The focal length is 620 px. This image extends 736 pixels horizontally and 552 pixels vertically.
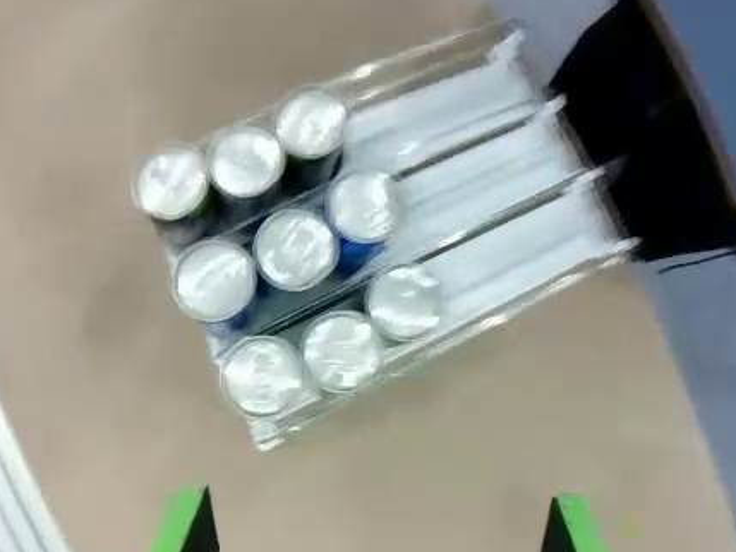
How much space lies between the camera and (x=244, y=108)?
547 mm

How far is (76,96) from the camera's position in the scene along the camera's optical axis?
52.5 centimetres

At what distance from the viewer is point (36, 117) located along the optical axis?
1.696 feet

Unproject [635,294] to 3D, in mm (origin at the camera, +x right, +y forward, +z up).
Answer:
(265, 577, -14)

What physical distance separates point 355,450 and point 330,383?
0.15 metres

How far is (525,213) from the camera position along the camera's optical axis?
1.858ft

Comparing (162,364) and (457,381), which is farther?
(457,381)

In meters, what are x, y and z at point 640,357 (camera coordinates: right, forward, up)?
(0.269, 0.568, -0.076)

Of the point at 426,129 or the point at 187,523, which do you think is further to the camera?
the point at 426,129

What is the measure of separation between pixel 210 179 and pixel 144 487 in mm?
268

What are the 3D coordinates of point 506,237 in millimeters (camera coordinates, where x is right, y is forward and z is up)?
(127, 558, 36)

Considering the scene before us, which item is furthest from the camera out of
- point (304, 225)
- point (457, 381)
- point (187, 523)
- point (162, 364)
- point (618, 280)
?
point (618, 280)

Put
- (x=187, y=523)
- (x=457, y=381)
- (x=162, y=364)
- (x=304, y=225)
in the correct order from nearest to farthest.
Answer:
(x=187, y=523) → (x=304, y=225) → (x=162, y=364) → (x=457, y=381)

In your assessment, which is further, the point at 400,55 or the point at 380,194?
the point at 400,55

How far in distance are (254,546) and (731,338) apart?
1606 millimetres

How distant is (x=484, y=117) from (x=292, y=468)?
36.7 cm

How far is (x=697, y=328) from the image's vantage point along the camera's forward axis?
1.58m

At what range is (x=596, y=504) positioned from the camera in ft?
1.76

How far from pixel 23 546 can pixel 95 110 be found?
18.52 inches

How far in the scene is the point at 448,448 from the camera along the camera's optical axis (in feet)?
1.72

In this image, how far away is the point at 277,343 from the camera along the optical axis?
0.38 metres

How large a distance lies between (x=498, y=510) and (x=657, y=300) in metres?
1.25

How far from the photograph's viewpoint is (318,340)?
38.4cm
